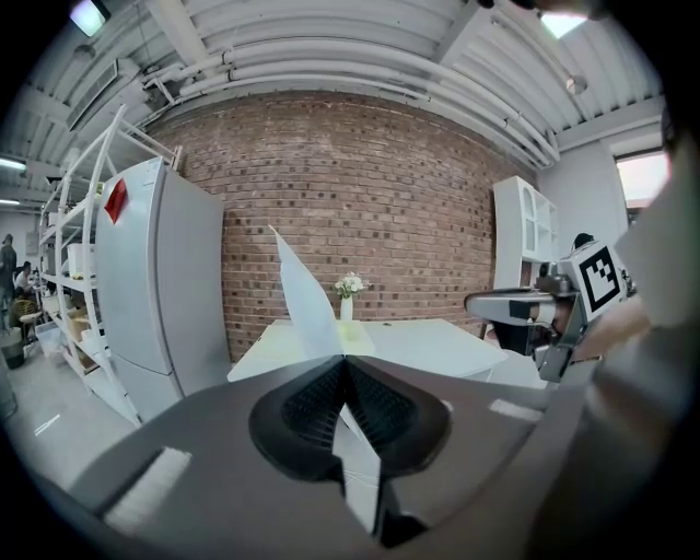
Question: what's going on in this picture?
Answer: a dark gripper is holding something thin and white in front of a white table, with a brick wall behind it and a tall fridge and shelves off to the left.

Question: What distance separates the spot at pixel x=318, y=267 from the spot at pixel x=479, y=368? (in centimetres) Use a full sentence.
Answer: As the crow flies, the spot at pixel x=318, y=267 to the spot at pixel x=479, y=368 is 103.0 cm.

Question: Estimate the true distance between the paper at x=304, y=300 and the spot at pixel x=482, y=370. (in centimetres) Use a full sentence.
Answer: As the crow flies, the paper at x=304, y=300 to the spot at pixel x=482, y=370 is 92.9 cm.

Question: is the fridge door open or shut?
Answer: shut

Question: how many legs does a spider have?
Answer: eight

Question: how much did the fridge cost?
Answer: can't tell from a photo

